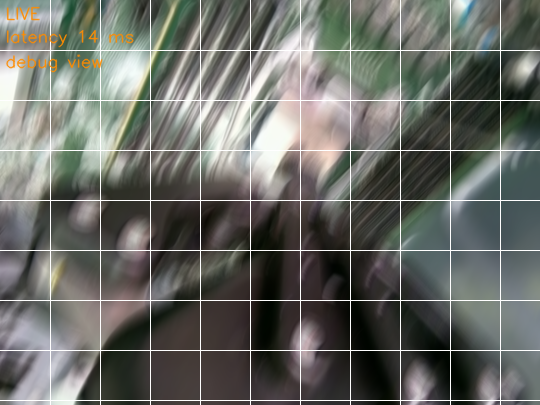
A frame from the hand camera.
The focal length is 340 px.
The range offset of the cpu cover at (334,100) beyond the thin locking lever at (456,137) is 2.8 cm.
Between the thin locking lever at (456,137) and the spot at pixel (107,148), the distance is 17.7 cm.
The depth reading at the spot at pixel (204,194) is 9.7 cm.
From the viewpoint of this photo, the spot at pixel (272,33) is 15.5 cm away.
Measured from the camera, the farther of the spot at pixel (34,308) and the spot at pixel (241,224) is the spot at pixel (241,224).
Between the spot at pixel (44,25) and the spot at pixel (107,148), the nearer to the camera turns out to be the spot at pixel (44,25).
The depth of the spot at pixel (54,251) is 6.8 cm.
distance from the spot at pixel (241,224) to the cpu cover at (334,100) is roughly 8.4 cm
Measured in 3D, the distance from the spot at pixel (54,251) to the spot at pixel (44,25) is 10.2 cm.
